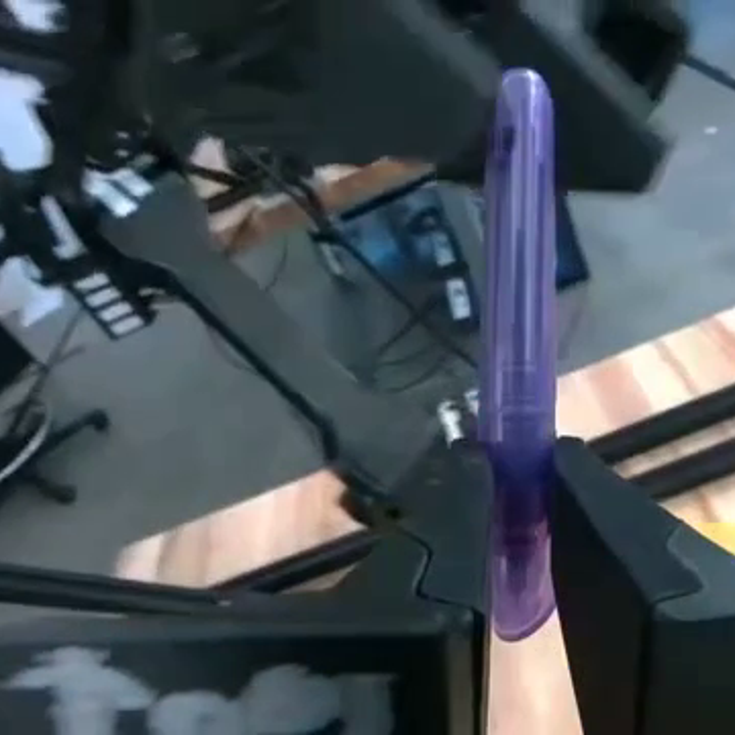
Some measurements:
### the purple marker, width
Around 10 mm

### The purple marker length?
Around 88 mm

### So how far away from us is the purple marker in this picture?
Around 101 mm

